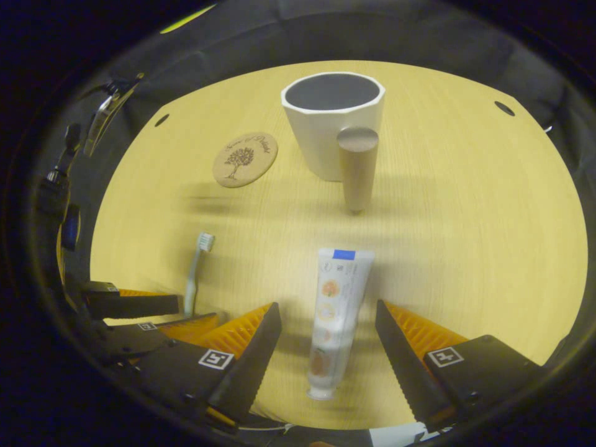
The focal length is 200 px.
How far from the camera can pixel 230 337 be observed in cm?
9.5

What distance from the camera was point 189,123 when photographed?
31.0cm

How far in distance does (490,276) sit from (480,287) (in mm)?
17

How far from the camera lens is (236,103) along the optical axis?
287 millimetres

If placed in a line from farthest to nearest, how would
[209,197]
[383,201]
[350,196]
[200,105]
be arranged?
[200,105] > [209,197] > [383,201] > [350,196]

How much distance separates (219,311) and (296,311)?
0.289 feet

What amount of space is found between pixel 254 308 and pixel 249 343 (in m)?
0.089

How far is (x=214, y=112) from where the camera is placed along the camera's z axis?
297 millimetres

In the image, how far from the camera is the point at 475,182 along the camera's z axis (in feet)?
0.490

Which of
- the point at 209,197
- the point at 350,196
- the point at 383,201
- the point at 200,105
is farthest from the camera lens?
the point at 200,105

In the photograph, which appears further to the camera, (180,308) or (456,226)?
(180,308)

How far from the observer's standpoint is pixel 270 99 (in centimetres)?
26.6

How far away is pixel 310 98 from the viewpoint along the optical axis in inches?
5.86

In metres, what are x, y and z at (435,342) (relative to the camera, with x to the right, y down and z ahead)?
(0.070, 0.073, 0.069)

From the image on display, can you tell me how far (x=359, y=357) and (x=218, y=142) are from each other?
345 mm

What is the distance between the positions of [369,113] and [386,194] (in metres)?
0.093

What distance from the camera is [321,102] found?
0.517 feet

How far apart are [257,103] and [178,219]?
23.4 centimetres

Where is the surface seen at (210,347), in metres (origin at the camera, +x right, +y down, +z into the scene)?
(-0.051, 0.074, 0.081)

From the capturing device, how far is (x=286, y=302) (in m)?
0.170

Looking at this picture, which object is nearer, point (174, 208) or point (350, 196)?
point (350, 196)

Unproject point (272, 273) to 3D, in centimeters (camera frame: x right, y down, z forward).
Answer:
(-2.5, 5.3, 18.2)

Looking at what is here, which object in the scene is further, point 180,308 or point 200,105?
point 200,105
